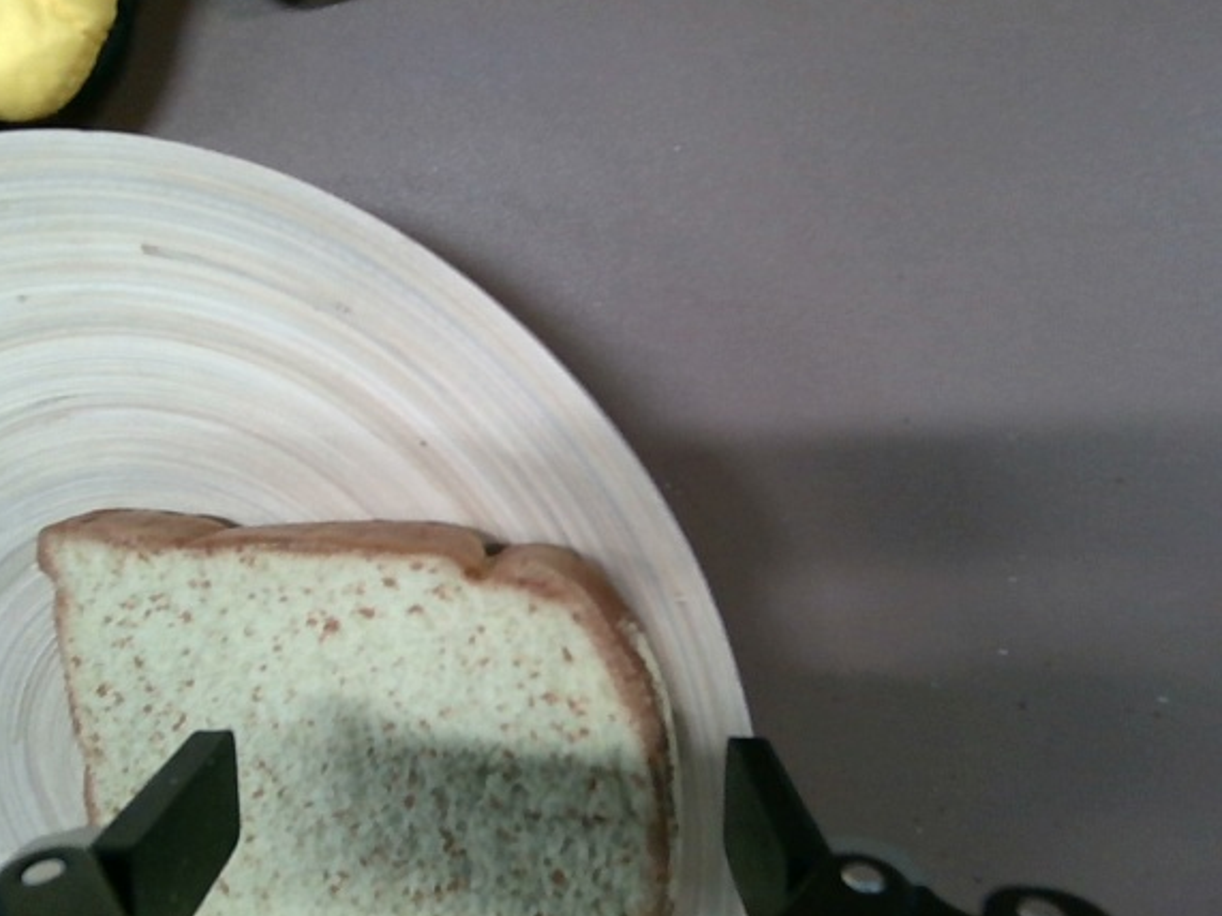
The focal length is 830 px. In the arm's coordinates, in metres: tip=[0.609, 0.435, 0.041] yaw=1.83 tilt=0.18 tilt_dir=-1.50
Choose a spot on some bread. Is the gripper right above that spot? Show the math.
Bread: pixel (444, 705)
Where the gripper would land: (488, 754)
Offset right in the picture ≈ -0.009 m
Offset up in the picture ≈ 0.011 m
Picture right, in the arm's axes = (cos(yaw), sin(yaw)) = (cos(1.83), sin(1.83)) = (-0.256, 0.967)
Picture up, in the arm's axes = (-sin(yaw), cos(yaw)) = (-0.967, -0.256)
Move = offset right × picture right + offset up × picture up = -0.009 × (-0.256, 0.967) + 0.011 × (-0.967, -0.256) = (-0.008, -0.012) m
Goal = tip + move = (0.609, 0.435) + (-0.008, -0.012) = (0.601, 0.423) m
Length of the move = √((-0.008)² + (-0.012)²) = 0.014 m
Lined up (within 0.02 m)? 0.014 < 0.02, so yes
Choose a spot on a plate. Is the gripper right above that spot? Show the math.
Plate: pixel (101, 319)
Where the gripper would land: (488, 754)
Offset right in the picture ≈ -0.092 m
Offset up in the picture ≈ 0.090 m
Picture right, in the arm's axes = (cos(yaw), sin(yaw)) = (cos(1.83), sin(1.83)) = (-0.256, 0.967)
Picture up, in the arm's axes = (-sin(yaw), cos(yaw)) = (-0.967, -0.256)
Move = offset right × picture right + offset up × picture up = -0.092 × (-0.256, 0.967) + 0.090 × (-0.967, -0.256) = (-0.063, -0.112) m
Goal = tip + move = (0.609, 0.435) + (-0.063, -0.112) = (0.546, 0.323) m
Length of the move = √((-0.063)² + (-0.112)²) = 0.129 m
Lined up (within 0.02 m)? 0.129 ≥ 0.02, so no
